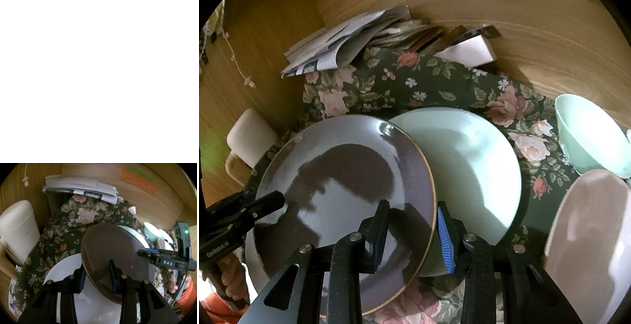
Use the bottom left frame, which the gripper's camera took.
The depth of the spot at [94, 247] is 5.3 inches.
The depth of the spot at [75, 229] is 9.1 inches.
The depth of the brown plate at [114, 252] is 6.2 inches.
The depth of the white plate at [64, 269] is 5.2 inches.
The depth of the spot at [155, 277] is 7.0 inches.
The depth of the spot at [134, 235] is 11.4 inches.
